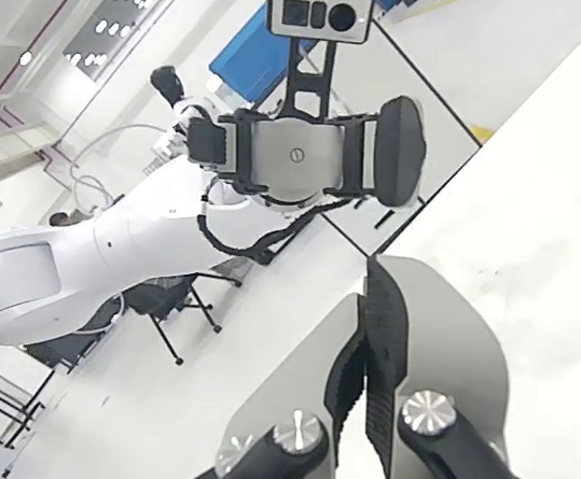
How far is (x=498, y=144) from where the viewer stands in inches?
23.57

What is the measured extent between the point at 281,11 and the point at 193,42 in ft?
22.537

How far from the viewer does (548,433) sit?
11.23 inches

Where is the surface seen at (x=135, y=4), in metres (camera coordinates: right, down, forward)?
(-1.876, -2.903, 6.781)

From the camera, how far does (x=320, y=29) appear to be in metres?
0.343

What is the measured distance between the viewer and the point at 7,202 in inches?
263.45

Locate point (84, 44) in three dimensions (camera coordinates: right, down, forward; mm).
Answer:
(-2494, -2397, 6748)

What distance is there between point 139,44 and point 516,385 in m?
7.042

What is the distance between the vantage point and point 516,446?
0.299m

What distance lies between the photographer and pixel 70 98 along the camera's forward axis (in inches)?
267.97

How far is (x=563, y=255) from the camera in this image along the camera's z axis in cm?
38.1

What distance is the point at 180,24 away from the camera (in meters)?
6.676

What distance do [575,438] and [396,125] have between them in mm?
205

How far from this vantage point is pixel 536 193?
18.42 inches

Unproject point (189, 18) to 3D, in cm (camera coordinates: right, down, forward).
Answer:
(-119.0, -270.2, 667.9)
